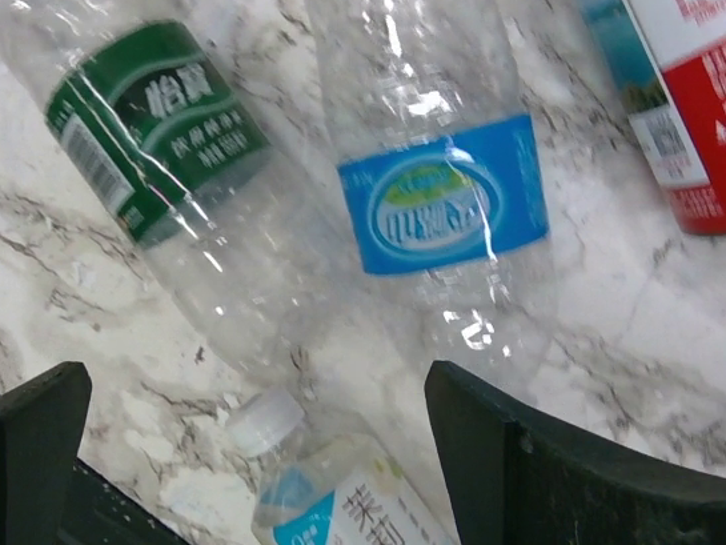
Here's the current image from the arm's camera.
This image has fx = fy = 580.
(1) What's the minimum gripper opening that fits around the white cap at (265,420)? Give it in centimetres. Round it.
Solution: roughly 2 centimetres
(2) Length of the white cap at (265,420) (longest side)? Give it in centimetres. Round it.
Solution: roughly 3 centimetres
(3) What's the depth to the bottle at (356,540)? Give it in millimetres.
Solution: roughly 213 millimetres
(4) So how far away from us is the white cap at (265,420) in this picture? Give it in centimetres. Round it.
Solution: roughly 23 centimetres
